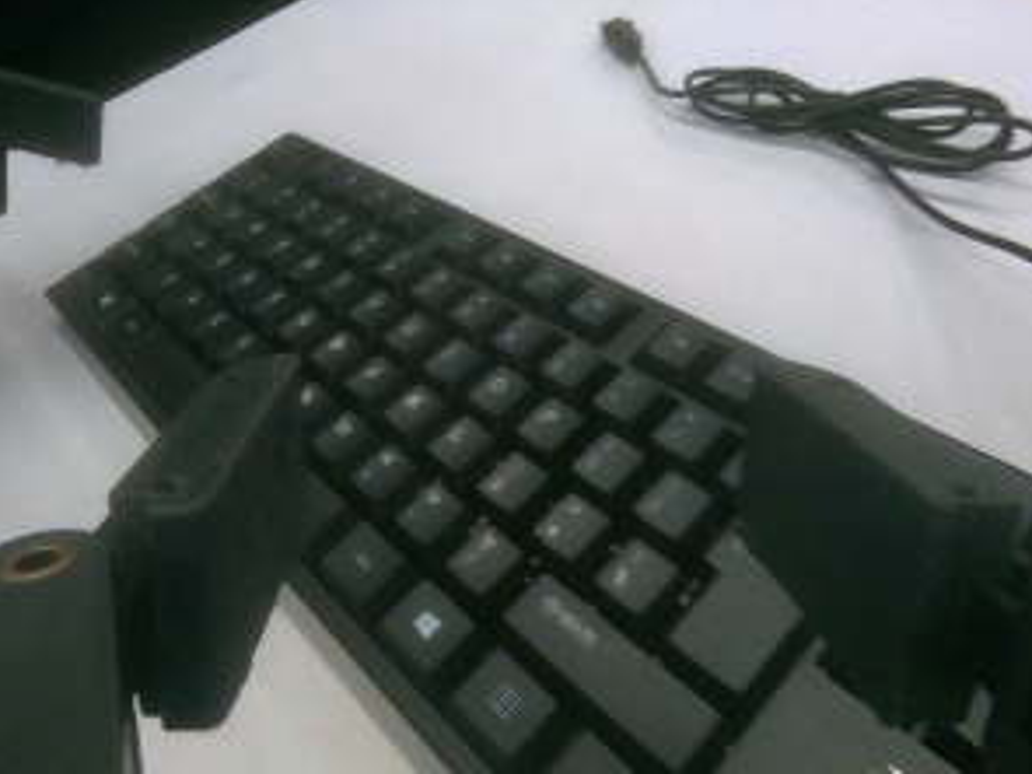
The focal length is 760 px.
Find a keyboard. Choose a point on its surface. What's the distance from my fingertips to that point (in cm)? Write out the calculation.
Where the fingertips would meet: pixel (513, 398), depth ≈ 11.2 cm
Keyboard: pixel (529, 576), depth ≈ 17.2 cm
Ahead = object depth − fingertip depth = 17.2 − 11.2 = 6.0 cm
Right of the fingertips ≈ 0.8 cm
Down from the fingertips ≈ 4.4 cm
Distance = √(ahead² + right² + down²) = √(6.0² + 0.8² + 4.4²) = 7.5 cm
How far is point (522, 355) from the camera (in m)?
0.214
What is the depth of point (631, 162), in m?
0.308
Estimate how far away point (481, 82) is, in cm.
38.3
